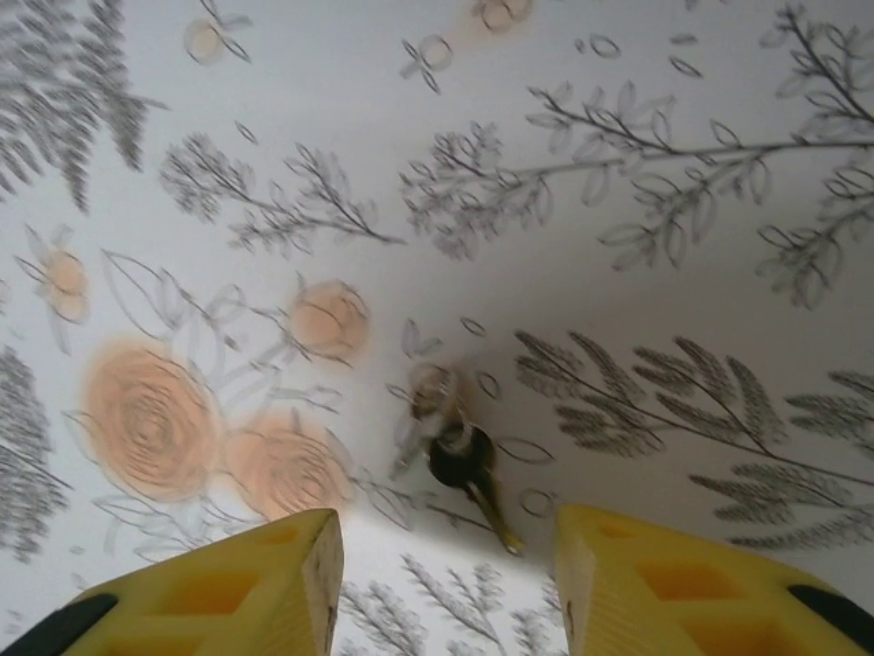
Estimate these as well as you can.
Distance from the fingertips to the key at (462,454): 0.020m.
